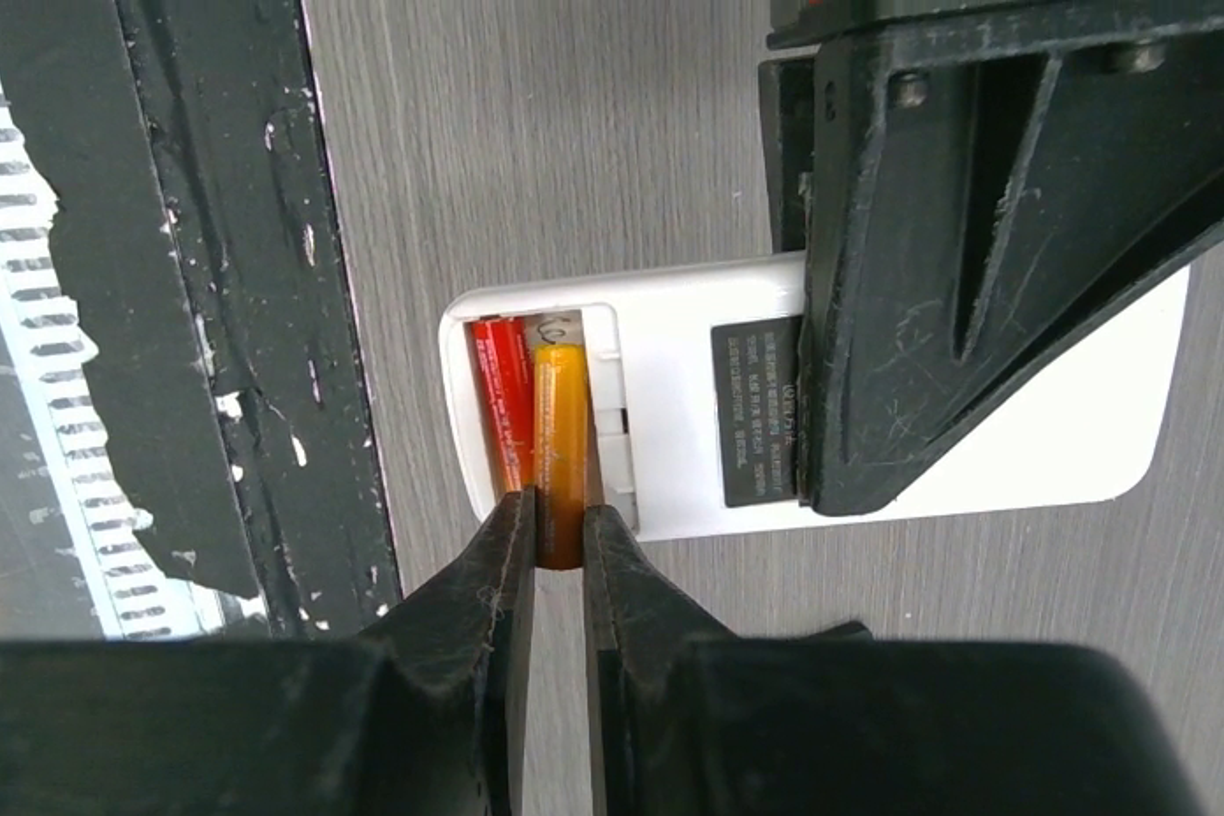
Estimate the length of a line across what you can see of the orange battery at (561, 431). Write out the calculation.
Real size ≈ 4.0 cm
Edges: (559, 570), (563, 343)
Size in pixels = √((563 − 559)² + (570 − 343)²) = 227 px
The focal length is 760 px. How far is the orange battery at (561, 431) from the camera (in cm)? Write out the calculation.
Distance from the camera = focal length × real size ÷ size in pixels = 760 × 4.0 ÷ 227 = 13.4 cm
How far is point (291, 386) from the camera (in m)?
0.321
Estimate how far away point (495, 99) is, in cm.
30.6
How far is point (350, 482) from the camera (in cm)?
34.2
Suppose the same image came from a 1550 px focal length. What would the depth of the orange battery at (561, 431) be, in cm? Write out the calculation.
Distance from the camera = focal length × real size ÷ size in pixels = 1550 × 4.0 ÷ 227 = 27.3 cm
